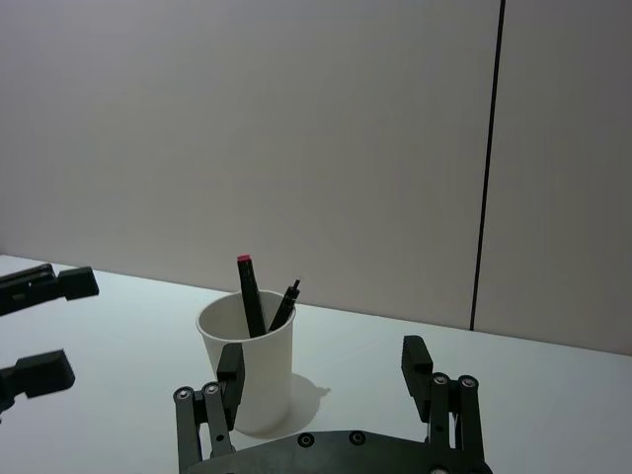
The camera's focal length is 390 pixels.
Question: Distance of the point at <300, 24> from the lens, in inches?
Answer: Approximately 18.0 in.

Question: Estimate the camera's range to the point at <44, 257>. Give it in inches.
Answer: It's about 31.2 in away.

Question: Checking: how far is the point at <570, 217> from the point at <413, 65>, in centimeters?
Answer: It comes to 23.9 cm.

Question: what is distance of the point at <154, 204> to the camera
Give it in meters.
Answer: About 0.636 m from the camera.

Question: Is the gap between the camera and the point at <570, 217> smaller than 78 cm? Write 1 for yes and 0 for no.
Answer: 1

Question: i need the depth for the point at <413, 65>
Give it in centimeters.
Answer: Roughly 42.7 cm from the viewpoint.

